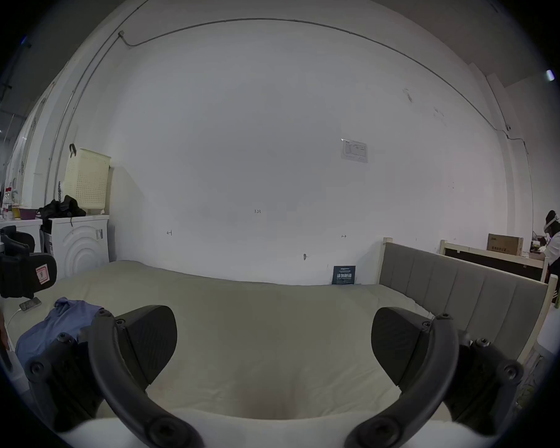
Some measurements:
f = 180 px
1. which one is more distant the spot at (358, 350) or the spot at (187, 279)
spot at (187, 279)
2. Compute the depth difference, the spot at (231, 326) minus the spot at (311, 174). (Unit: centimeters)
-57.1
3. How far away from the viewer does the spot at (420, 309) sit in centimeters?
63.0
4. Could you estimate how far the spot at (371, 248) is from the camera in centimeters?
122.2
